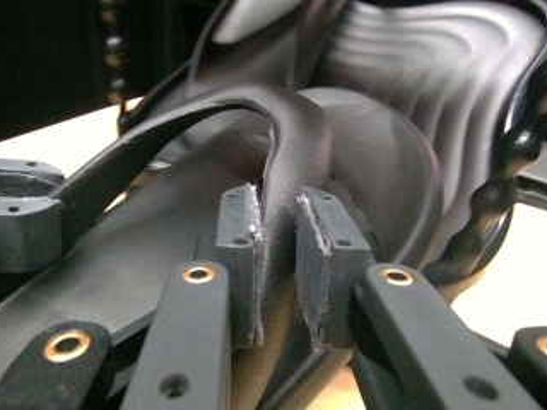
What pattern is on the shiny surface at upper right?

Curved, wavy ridges

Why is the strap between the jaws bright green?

It isn't; it's dark grey or black.

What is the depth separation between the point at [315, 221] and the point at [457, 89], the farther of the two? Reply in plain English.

The difference in camera distance, the point at [457, 89] minus the point at [315, 221], is 19.6 centimeters.

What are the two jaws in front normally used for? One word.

Gripping

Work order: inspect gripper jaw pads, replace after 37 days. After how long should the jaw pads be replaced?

37 days

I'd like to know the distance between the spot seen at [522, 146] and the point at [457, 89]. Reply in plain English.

distance from the spot seen at [522, 146] to the point at [457, 89] is roughly 13.9 centimeters

